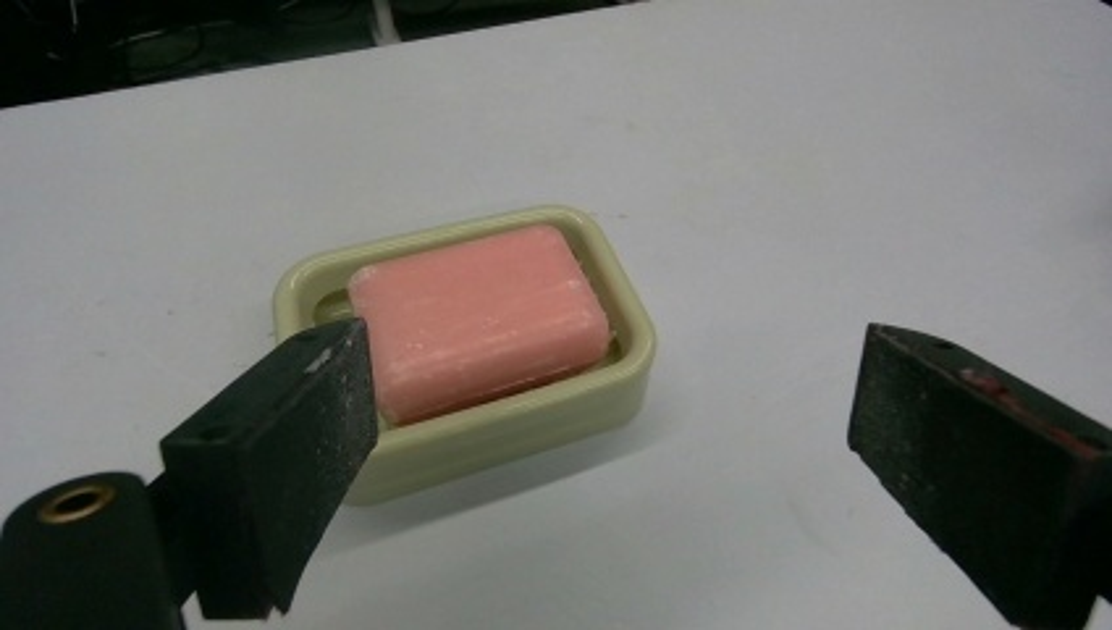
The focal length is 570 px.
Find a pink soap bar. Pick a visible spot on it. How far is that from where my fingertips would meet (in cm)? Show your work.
Where the fingertips would meet: pixel (604, 353), depth ≈ 11.4 cm
Pink soap bar: pixel (481, 308), depth ≈ 18.0 cm
Forward = object depth − fingertip depth = 18.0 − 11.4 = 6.6 cm
Right of the fingertips ≈ -3.3 cm
Down from the fingertips ≈ -1.0 cm
Straight-line distance = √(forward² + right² + down²) = √(6.6² + (-3.3)² + (-1.0)²) = 7.4 cm
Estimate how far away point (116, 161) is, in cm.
27.3
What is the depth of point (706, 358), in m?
0.228
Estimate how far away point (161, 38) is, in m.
1.377
